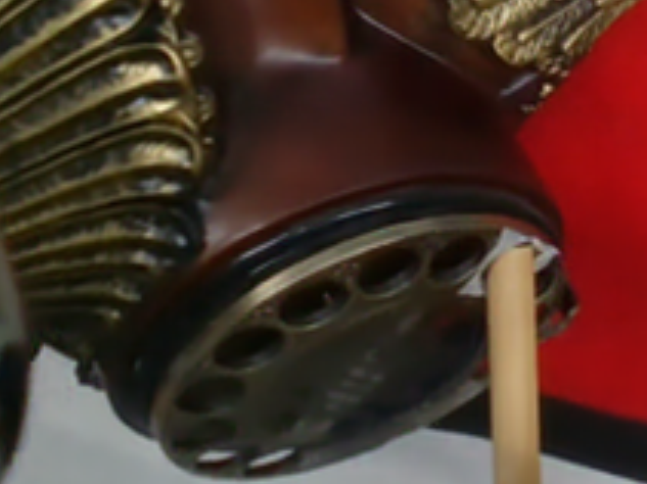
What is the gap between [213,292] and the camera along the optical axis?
0.235 m

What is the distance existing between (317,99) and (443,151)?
24 mm

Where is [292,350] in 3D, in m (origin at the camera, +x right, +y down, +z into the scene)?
(-0.005, 0.019, 0.245)

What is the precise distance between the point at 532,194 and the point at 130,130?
0.074 metres

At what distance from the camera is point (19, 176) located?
21.3 centimetres

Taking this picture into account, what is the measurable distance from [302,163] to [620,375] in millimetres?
148

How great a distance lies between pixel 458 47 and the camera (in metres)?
0.256

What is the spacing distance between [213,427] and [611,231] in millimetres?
118

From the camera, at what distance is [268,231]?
232 mm

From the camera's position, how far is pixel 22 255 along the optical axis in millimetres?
222

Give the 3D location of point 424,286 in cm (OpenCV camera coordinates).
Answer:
(1.8, 0.8, 24.6)

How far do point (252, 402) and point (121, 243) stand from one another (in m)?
0.044

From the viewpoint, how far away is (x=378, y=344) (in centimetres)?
25.7

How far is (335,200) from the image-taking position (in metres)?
0.232

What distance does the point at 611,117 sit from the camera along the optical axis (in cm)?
31.3

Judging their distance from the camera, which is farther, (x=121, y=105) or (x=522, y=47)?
(x=522, y=47)

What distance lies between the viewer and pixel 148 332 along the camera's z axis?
243mm

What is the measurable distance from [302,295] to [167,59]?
0.157ft

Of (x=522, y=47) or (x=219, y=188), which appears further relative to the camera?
(x=522, y=47)

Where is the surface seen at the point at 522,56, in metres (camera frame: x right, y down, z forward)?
(0.037, -0.035, 0.257)
